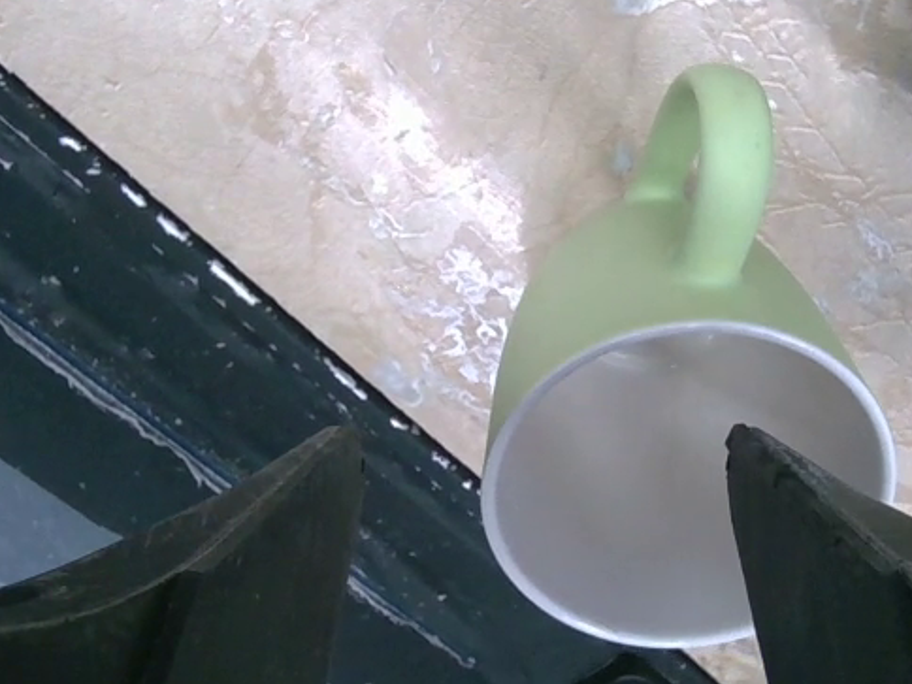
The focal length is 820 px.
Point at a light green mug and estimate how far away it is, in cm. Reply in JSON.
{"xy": [671, 400], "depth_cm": 24.8}
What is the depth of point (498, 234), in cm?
24.2
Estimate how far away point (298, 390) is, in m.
0.265
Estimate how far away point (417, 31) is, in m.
0.214
